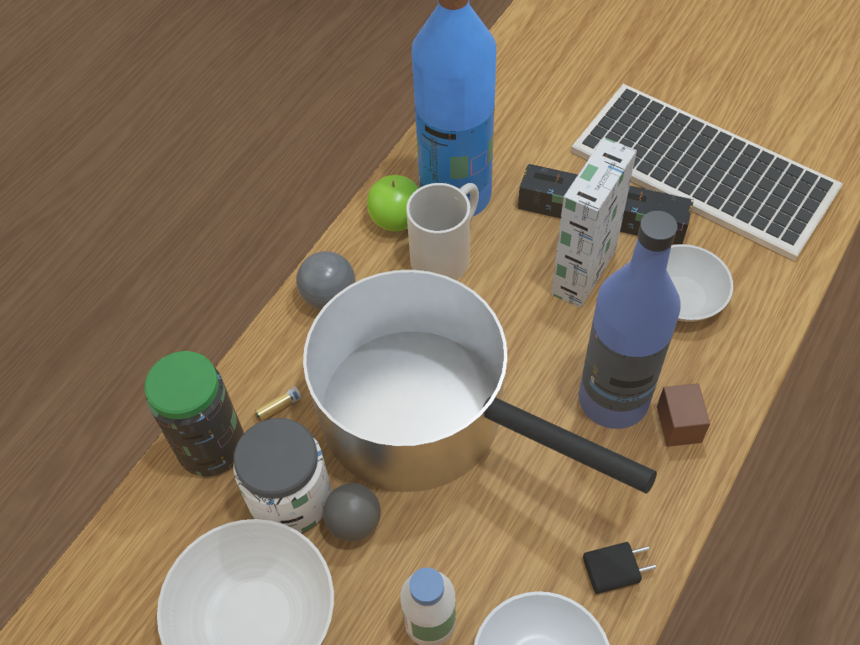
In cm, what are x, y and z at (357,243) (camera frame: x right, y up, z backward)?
(-8.6, 9.3, -122.4)

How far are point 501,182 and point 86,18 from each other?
1.843 meters

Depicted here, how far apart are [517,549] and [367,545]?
0.149m

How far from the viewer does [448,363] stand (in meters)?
1.128

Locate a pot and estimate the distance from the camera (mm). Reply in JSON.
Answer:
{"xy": [424, 385], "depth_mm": 1114}

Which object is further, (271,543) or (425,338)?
(425,338)

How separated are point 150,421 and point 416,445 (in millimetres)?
1227

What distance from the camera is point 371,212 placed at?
3.940ft

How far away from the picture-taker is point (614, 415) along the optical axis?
105.9 centimetres

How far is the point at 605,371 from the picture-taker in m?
0.999

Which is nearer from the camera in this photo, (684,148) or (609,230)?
(609,230)

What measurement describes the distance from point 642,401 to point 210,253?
143.2 centimetres

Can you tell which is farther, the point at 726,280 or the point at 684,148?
the point at 684,148

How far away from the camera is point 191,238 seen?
229.3 centimetres

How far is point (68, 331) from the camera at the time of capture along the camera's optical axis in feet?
7.123

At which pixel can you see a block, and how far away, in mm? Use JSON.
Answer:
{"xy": [683, 415], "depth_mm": 1040}

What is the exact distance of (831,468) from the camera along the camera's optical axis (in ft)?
6.418

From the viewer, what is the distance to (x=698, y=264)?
1.173m

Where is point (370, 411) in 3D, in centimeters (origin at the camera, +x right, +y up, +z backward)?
(-6.3, -9.6, -109.9)
